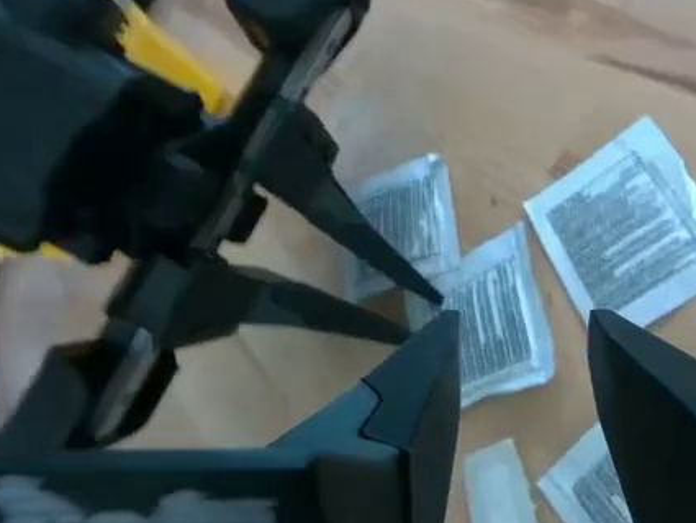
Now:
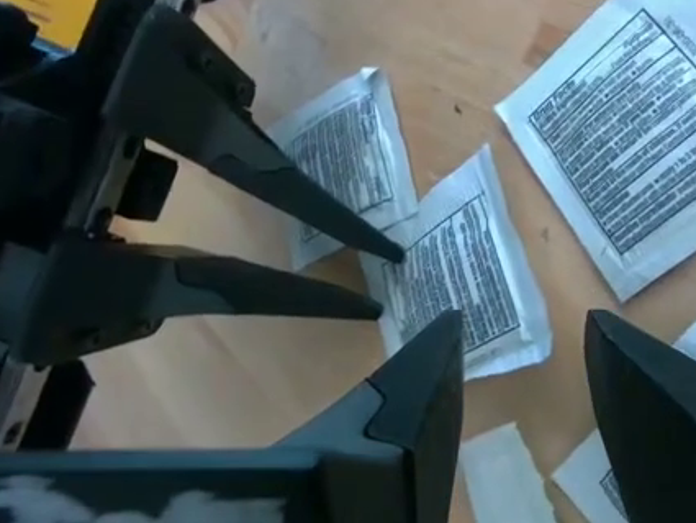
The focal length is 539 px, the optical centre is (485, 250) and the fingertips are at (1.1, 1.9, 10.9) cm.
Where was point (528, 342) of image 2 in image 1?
[537, 368]
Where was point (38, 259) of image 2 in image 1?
[180, 271]
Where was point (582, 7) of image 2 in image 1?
[592, 144]
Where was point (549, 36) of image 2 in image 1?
[567, 160]
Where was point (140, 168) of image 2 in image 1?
[246, 205]
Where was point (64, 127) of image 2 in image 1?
[207, 174]
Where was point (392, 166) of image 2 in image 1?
[442, 229]
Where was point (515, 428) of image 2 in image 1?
[512, 443]
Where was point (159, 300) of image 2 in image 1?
[257, 313]
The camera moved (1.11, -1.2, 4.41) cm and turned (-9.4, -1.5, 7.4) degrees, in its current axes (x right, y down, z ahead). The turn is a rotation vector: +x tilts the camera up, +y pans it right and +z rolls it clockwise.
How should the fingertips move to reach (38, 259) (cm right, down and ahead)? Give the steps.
In image 1: (180, 271)
Lens distortion: small
With the camera's turn undone = (180, 271) rotated by (9.4, 1.5, -7.4) degrees = (197, 221)
Parallax in x = 197 - 38 = 159 px
Pixels from centre = 197 - 485 = -288 px
Depth = (focal length * move right - pixels from centre * move ahead) / parallax = (539 * 1.11 - (-288) * 4.41) / 159 = (598.29 - (-1270.08)) / 159 = 1868.37 / 159 = 11.8 cm
Right of the camera = (x - centre x) * depth / focal length = (38 - 485) * 11.8 / 539 = -9.8 cm
Down from the camera = (y - centre y) * depth / focal length = (259 - 250) * 11.8 / 539 = 0.2 cm
Offset = (right, down, depth) - fingertips = (-9.8, 0.2, 11.8) - (1.1, 1.9, 10.9) = (-10.9, -1.7, 0.9) cm
If I closed now, would that point be between the fingertips? no
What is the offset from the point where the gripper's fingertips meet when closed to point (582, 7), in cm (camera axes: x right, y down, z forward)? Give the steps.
In image 1: (592, 144)
Lens distortion: small
With the camera's turn undone = (592, 144) rotated by (9.4, 1.5, -7.4) degrees = (591, 33)
Parallax in y = 33 - 7 = 26 px
Pixels from centre = 33 - 250 = -217 px
Depth = (focal length * move down - pixels from centre * move ahead) / parallax = (539 * (-1.2) - (-217) * 4.41) / 26 = (-646.8 - (-956.97)) / 26 = 310.17 / 26 = 11.9 cm
Right of the camera = (x - centre x) * depth / focal length = (582 - 485) * 11.9 / 539 = 2.1 cm
Down from the camera = (y - centre y) * depth / focal length = (7 - 250) * 11.9 / 539 = -5.4 cm
Offset = (right, down, depth) - fingertips = (2.1, -5.4, 11.9) - (1.1, 1.9, 10.9) = (1.0, -7.3, 1.0) cm
If I closed now, would that point be between the fingertips? no
